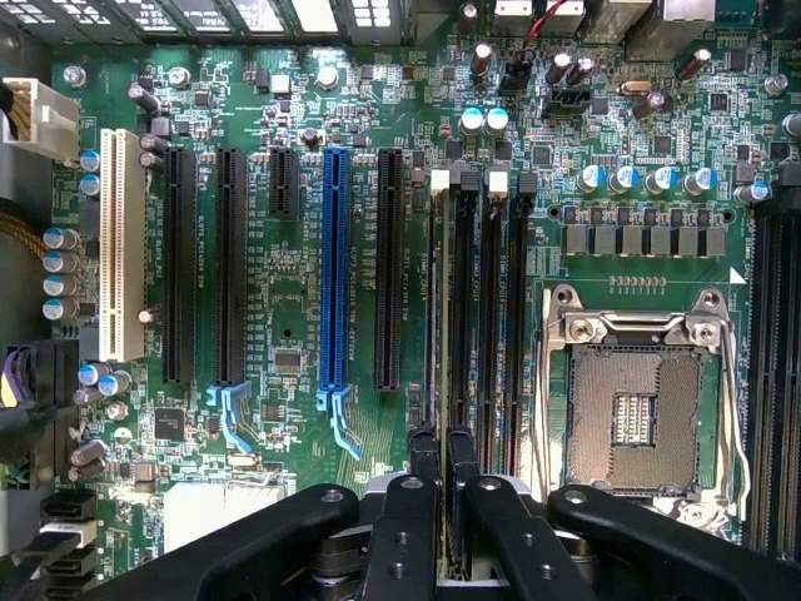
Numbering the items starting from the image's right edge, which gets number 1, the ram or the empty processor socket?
the empty processor socket
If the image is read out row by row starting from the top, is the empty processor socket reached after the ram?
yes
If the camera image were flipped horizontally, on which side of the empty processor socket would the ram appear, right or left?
right
